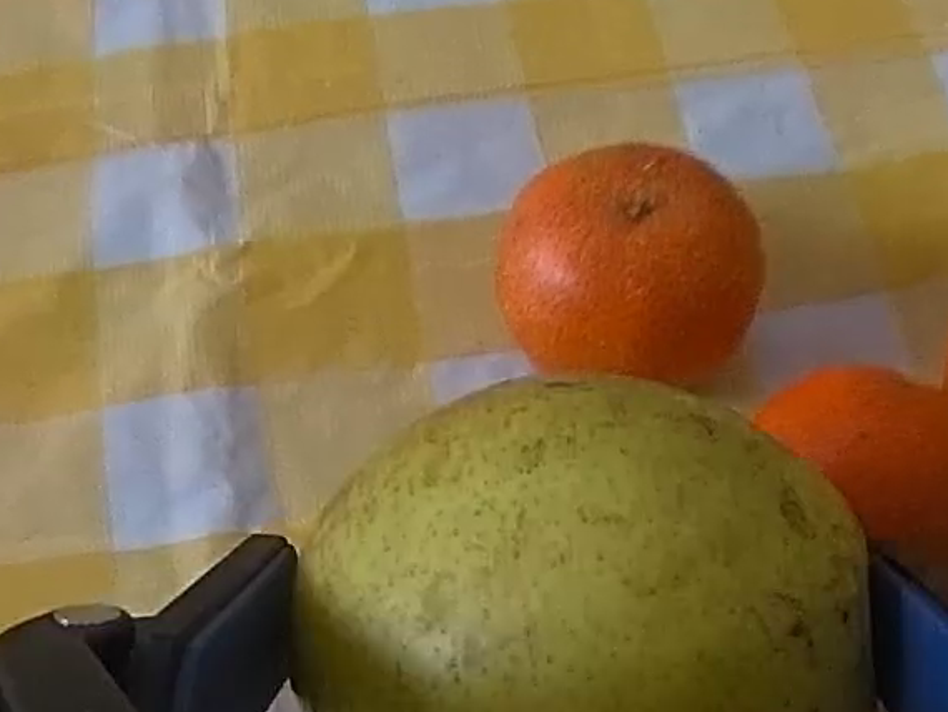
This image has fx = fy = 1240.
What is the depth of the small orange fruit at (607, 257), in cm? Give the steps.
Real span: about 4.7 cm
Opposite edges: (499, 245), (764, 275)
Span in pixels = sqrt((764 - 499)^2 + (275 - 245)^2) = 267 px
Depth = focal length * real span / span in pixels = 1240 * 4.7 / 267 = 21.8 cm
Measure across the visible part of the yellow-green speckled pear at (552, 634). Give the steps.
Real span: about 6.4 cm
Opposite edges: (295, 644), (867, 623)
Span in pixels = sqrt((867 - 295)^2 + (644 - 623)^2) = 572 px
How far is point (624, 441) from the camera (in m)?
0.13
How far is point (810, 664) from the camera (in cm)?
12.5
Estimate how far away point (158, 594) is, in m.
0.20
